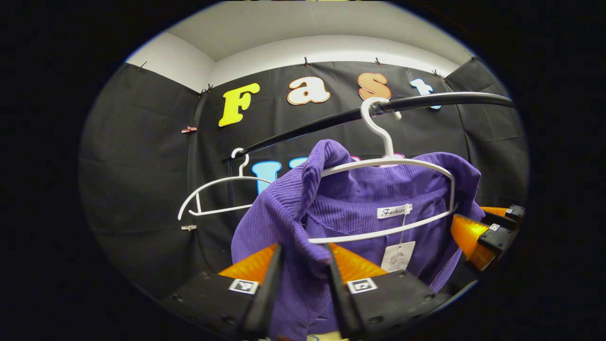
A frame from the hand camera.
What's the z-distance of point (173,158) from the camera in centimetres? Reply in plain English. It's 70.5 centimeters away.
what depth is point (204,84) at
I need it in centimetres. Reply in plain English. 92.7 centimeters.
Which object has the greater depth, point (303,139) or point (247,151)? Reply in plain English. Point (303,139), it's more distant.
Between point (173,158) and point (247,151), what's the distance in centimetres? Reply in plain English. Around 75.1 centimeters, point to point.
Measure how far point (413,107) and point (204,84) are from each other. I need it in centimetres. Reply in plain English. About 154.1 centimeters apart.
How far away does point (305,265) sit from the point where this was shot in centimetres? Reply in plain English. Somewhere near 11.7 centimeters.
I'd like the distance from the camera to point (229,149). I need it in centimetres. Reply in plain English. Maybe 80.0 centimeters.
